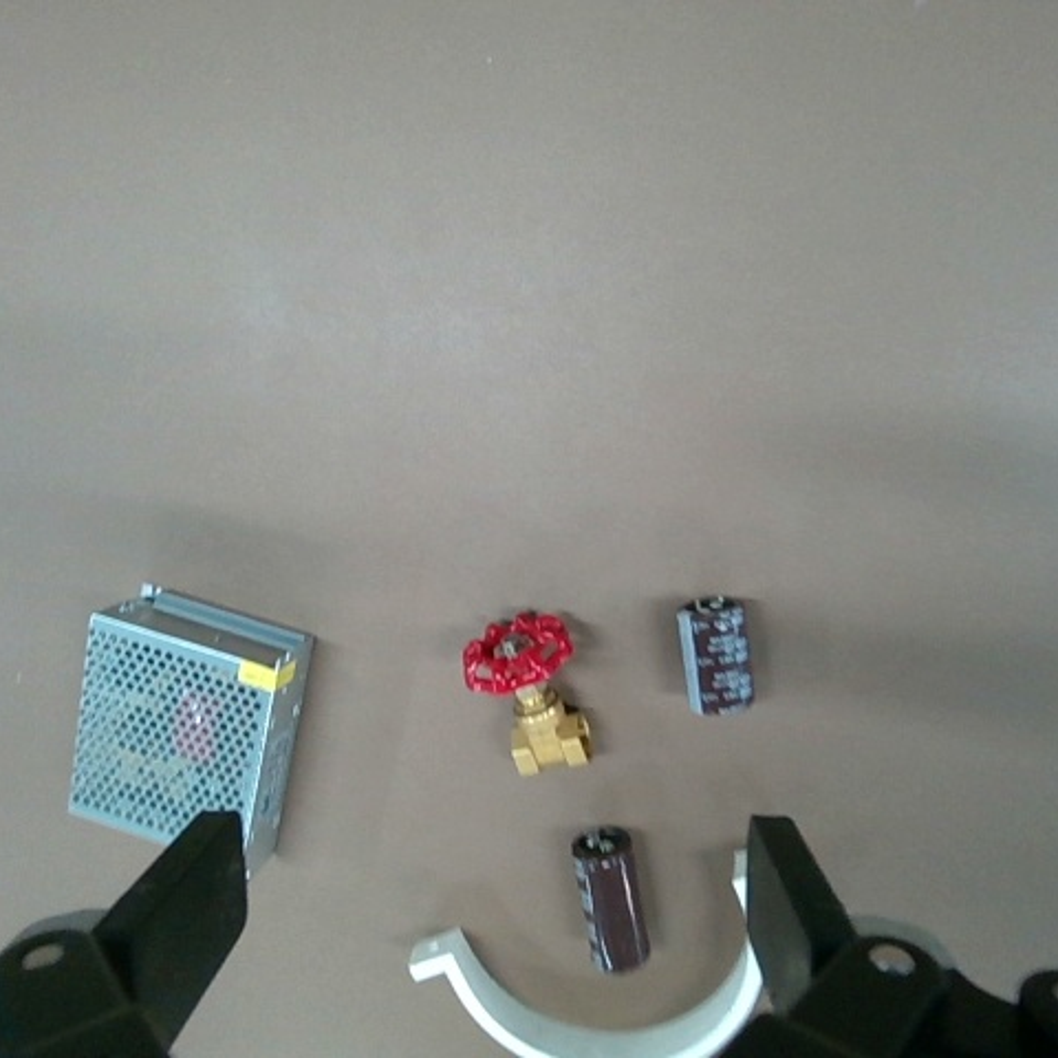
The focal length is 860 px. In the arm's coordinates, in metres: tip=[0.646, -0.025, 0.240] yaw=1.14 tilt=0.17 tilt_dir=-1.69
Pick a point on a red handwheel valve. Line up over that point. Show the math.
Red handwheel valve: at (514, 655)
Going straight down, the gripper lands at: (613, 597)
Gap right in the picture: about -0.041 m
Gap up in the picture: about -0.019 m
Picture right, in the arm's axes = (cos(yaw), sin(yaw)) = (cos(1.14), sin(1.14)) = (0.418, 0.909)
Picture up, in the arm's axes = (-sin(yaw), cos(yaw)) = (-0.909, 0.418)
Move = gap right * picture right + gap up * picture up = -0.041 * (0.418, 0.909) + (-0.019) * (-0.909, 0.418) = (0.000, -0.045) m
New position = tip + move = (0.646, -0.025) + (0.000, -0.045) = (0.646, -0.070) m
Length of the move = sqrt(0.000^2 + (-0.045)^2) = 0.045 m
Lined up already (within 0.02 m)? 0.045 >= 0.02, so no
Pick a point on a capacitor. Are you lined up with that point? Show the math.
Capacitor: at (602, 858)
Going straight down, the gripper lands at: (613, 597)
Gap right in the picture: about -0.004 m
Gap up in the picture: about -0.122 m
Picture right, in the arm's axes = (cos(yaw), sin(yaw)) = (cos(1.14), sin(1.14)) = (0.418, 0.909)
Picture up, in the arm's axes = (-sin(yaw), cos(yaw)) = (-0.909, 0.418)
Move = gap right * picture right + gap up * picture up = -0.004 * (0.418, 0.909) + (-0.122) * (-0.909, 0.418) = (0.109, -0.055) m
New position = tip + move = (0.646, -0.025) + (0.109, -0.055) = (0.755, -0.080) m
Length of the move = sqrt(0.109^2 + (-0.055)^2) = 0.122 m
Lined up (within 0.02 m)? 0.122 >= 0.02, so no
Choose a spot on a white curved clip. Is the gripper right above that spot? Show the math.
White curved clip: at (450, 957)
Going straight down, the gripper lands at: (613, 597)
Gap right in the picture: about -0.083 m
Gap up in the picture: about -0.183 m
Picture right, in the arm's axes = (cos(yaw), sin(yaw)) = (cos(1.14), sin(1.14)) = (0.418, 0.909)
Picture up, in the arm's axes = (-sin(yaw), cos(yaw)) = (-0.909, 0.418)
Move = gap right * picture right + gap up * picture up = -0.083 * (0.418, 0.909) + (-0.183) * (-0.909, 0.418) = (0.132, -0.152) m
New position = tip + move = (0.646, -0.025) + (0.132, -0.152) = (0.778, -0.177) m
Length of the move = sqrt(0.132^2 + (-0.152)^2) = 0.201 m
Lined up (within 0.02 m)? 0.201 >= 0.02, so no
